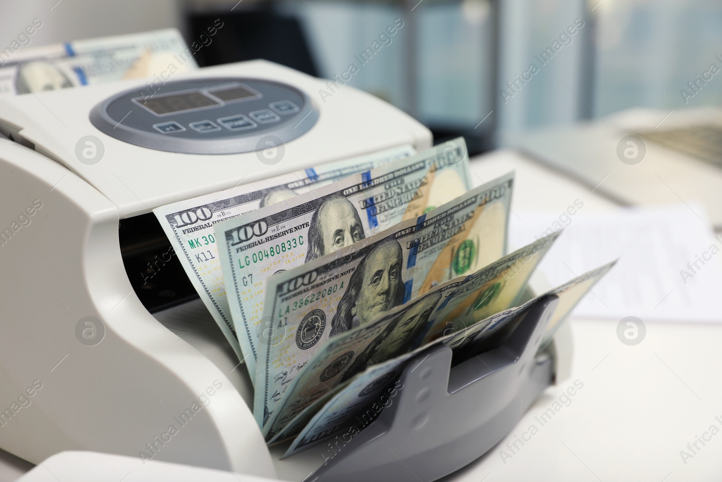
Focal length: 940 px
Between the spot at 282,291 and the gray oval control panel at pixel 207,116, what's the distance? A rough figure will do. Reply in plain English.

The spot at 282,291 and the gray oval control panel at pixel 207,116 are 17 cm apart.

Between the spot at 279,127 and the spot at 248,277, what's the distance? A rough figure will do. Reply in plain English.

The spot at 279,127 and the spot at 248,277 are 12 cm apart.

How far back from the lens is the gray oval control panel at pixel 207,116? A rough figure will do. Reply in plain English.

The gray oval control panel at pixel 207,116 has a depth from the camera of 53 cm.

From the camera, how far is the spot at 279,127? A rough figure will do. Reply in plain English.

The camera depth at the spot at 279,127 is 53 cm.

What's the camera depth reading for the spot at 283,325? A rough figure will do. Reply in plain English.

Looking through the camera, the spot at 283,325 is about 42 cm away.

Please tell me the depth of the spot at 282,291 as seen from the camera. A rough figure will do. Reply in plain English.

The spot at 282,291 lies at roughly 41 cm from the camera.

